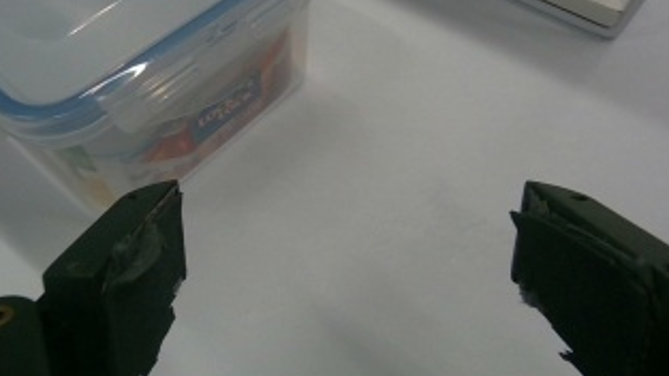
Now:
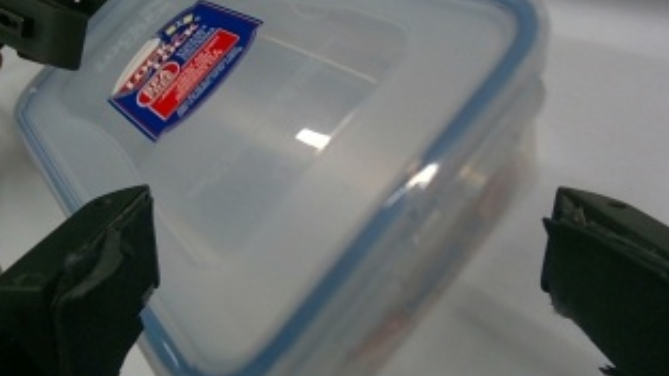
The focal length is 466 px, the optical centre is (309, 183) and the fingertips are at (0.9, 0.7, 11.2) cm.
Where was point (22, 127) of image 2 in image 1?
out of view
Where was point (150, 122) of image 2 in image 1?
out of view
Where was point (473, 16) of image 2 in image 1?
out of view
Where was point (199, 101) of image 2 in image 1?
out of view
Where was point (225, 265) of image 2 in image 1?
[47, 46]
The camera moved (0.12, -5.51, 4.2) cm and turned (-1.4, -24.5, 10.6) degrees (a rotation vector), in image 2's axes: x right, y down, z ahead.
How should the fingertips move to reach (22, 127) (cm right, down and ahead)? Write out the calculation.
Same point in image 1: out of view, so can't triangulate
Depth ≈ 19.1 cm
Right of the camera = (x − centre x) × depth / focal length = (22 − 309) × 19.1 / 466 = -11.8 cm
Down from the camera = (y − centre y) × depth / focal length = (127 − 183) × 19.1 / 466 = -2.3 cm
Offset = (right, down, depth) − fingertips = (-11.8, -2.3, 19.1) − (0.9, 0.7, 11.2) = (-12.7, -3.0, 7.9) cm
Between the fingers? no
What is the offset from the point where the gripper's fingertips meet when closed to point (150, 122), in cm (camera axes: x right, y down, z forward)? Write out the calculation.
Same point in image 1: out of view, so can't triangulate
Depth ≈ 14.8 cm
Right of the camera = (x − centre x) × depth / focal length = (150 − 309) × 14.8 / 466 = -5.0 cm
Down from the camera = (y − centre y) × depth / focal length = (122 − 183) × 14.8 / 466 = -1.9 cm
Offset = (right, down, depth) − fingertips = (-5.0, -1.9, 14.8) − (0.9, 0.7, 11.2) = (-5.9, -2.6, 3.6) cm
Between the fingers? no
